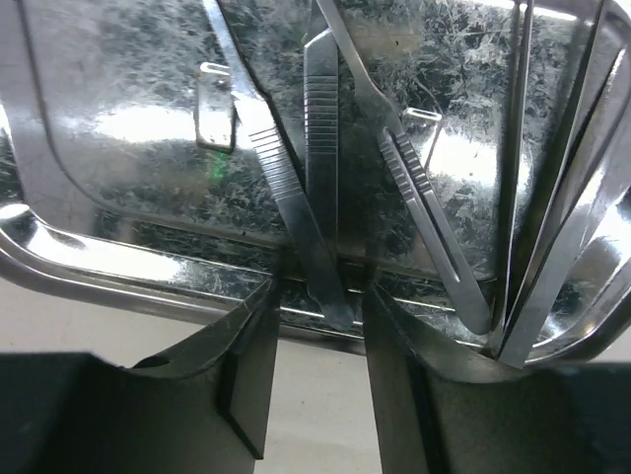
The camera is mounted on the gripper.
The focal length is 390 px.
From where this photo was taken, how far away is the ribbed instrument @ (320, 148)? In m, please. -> The depth of the ribbed instrument @ (320, 148) is 0.119 m.
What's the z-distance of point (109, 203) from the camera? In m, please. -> In this image, the depth of point (109, 203) is roughly 0.136 m.
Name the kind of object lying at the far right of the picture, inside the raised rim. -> It is a long, slim metal instrument that looks like tweezers or forceps.
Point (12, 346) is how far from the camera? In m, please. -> The estimated depth of point (12, 346) from the camera is 0.182 m.
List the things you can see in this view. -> There is a shiny metal tray, several slim metal instruments, a pale surface below the tray, and two dark gripper fingers.
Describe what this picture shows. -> Two dark gripper fingers reach over the edge of a shiny metal tray holding several slim metal instruments, some with ribbed grips, on a pale surface.
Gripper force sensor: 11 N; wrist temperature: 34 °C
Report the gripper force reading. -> The gripper force reading is 11 N.
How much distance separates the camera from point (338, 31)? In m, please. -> From the lens, point (338, 31) is about 0.102 m away.
